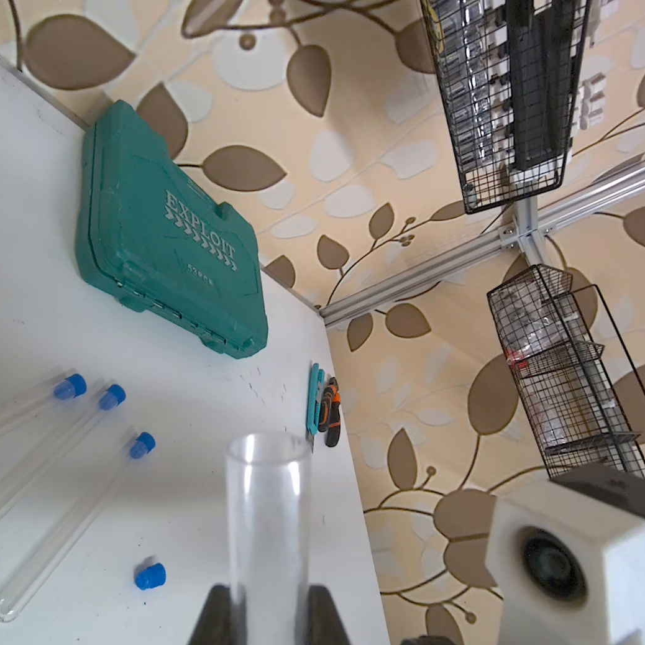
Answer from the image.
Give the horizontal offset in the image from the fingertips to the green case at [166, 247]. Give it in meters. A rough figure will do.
From here, 0.10 m left.

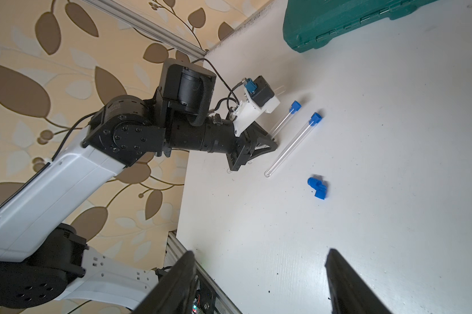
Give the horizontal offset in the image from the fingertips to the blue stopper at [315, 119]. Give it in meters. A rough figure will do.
From here, 0.10 m right.

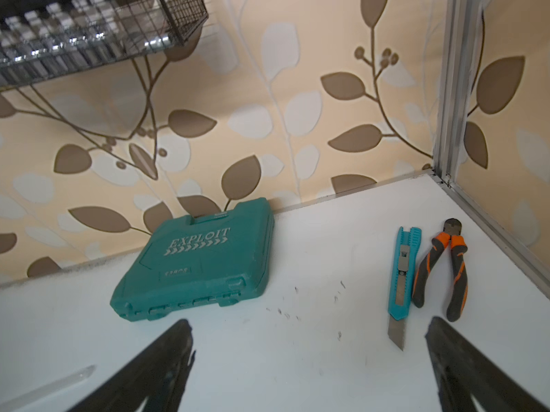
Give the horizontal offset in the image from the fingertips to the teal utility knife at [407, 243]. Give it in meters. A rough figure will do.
From here, 0.16 m right.

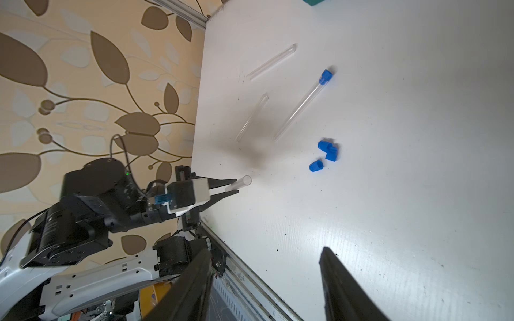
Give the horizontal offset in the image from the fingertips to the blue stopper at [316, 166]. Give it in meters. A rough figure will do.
From here, 0.09 m right.

